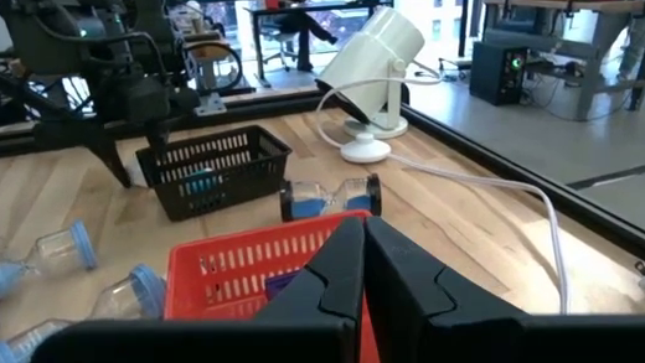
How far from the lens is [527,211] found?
418 millimetres

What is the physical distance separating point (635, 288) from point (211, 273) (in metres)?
0.33

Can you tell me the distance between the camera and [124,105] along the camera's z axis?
44.2 cm

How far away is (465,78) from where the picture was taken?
3.93 m

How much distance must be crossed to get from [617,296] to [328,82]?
41.9cm

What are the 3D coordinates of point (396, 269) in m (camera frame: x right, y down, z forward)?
(0.014, 0.016, 0.075)

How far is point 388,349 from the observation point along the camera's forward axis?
83mm

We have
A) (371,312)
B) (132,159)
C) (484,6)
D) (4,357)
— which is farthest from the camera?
(484,6)

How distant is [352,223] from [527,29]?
3.99m

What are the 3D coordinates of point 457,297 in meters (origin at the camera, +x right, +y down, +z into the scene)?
(0.021, 0.018, 0.064)

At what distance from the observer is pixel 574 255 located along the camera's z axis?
349 mm

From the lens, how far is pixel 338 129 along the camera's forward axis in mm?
663

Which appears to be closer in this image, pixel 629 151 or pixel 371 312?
pixel 371 312

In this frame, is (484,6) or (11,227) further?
(484,6)

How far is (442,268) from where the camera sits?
74 mm

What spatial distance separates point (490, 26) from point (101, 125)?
3846 millimetres

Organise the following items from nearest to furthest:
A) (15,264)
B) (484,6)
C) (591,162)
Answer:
(15,264)
(591,162)
(484,6)

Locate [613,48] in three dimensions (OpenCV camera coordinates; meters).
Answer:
(2.306, -1.050, 3.088)

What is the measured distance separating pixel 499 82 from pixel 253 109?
3019 millimetres

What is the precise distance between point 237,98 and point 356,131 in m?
0.29

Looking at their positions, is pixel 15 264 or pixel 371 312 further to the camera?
pixel 15 264

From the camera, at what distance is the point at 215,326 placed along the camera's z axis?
35mm

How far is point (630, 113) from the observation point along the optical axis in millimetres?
3062
